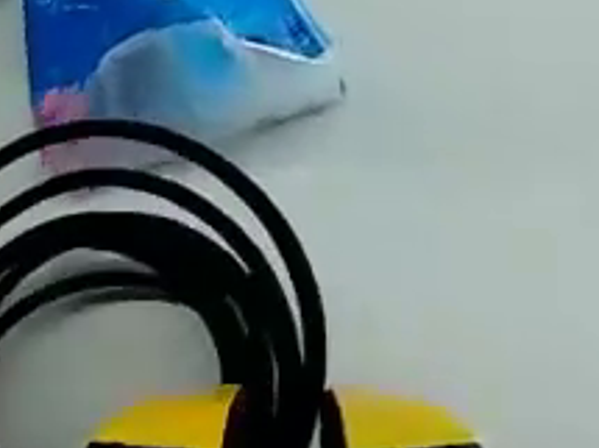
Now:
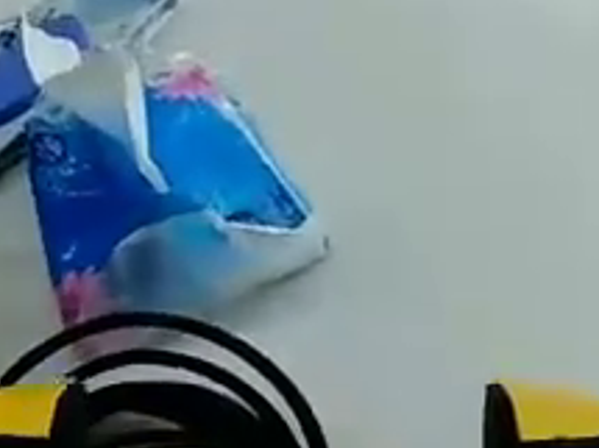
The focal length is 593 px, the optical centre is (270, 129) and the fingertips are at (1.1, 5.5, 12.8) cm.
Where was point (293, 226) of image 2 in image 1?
[309, 56]
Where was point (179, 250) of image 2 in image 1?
[178, 64]
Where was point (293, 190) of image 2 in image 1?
[312, 23]
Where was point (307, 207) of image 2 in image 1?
[326, 40]
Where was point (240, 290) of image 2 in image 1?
[242, 125]
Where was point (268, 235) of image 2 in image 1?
[281, 59]
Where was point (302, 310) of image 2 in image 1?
[307, 153]
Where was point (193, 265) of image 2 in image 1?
[193, 84]
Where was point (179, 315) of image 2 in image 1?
[173, 132]
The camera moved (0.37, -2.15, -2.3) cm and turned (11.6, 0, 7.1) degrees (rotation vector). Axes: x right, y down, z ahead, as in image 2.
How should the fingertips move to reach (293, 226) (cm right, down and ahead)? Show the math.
In image 1: (309, 56)
Lens distortion: small
Corrected for the turn = (309, 56) rotated by (-11.6, 0, -7.1) degrees = (307, 172)
Disparity in y = 172 - 226 = -54 px
Pixels from centre = 172 - 129 = 43 px
Depth = (focal length * move down - pixels from centre * move ahead) / disparity = (593 * (-2.15) - 43 * (-2.3)) / (-54) = (-1274.95 - (-98.9)) / (-54) = -1176.05 / (-54) = 21.8 cm
Right of the camera = (x - centre x) * depth / focal length = (293 - 270) * 21.8 / 593 = 0.8 cm
Down from the camera = (y - centre y) * depth / focal length = (226 - 129) * 21.8 / 593 = 3.6 cm
Offset = (right, down, depth) - fingertips = (0.8, 3.6, 21.8) - (1.1, 5.5, 12.8) = (-0.3, -1.9, 9.0) cm
Between the fingers? no
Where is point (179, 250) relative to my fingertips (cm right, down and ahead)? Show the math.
In image 1: (178, 64)
Lens distortion: small
Corrected for the turn = (178, 64) rotated by (-11.6, 0, -7.1) degrees = (178, 196)
Disparity in y = 196 - 250 = -54 px
Pixels from centre = 196 - 129 = 67 px
Depth = (focal length * move down - pixels from centre * move ahead) / disparity = (593 * (-2.15) - 67 * (-2.3)) / (-54) = (-1274.95 - (-154.1)) / (-54) = -1120.85 / (-54) = 20.8 cm
Right of the camera = (x - centre x) * depth / focal length = (179 - 270) * 20.8 / 593 = -3.2 cm
Down from the camera = (y - centre y) * depth / focal length = (250 - 129) * 20.8 / 593 = 4.2 cm
Offset = (right, down, depth) - fingertips = (-3.2, 4.2, 20.8) - (1.1, 5.5, 12.8) = (-4.3, -1.3, 8.0) cm
Between the fingers? no
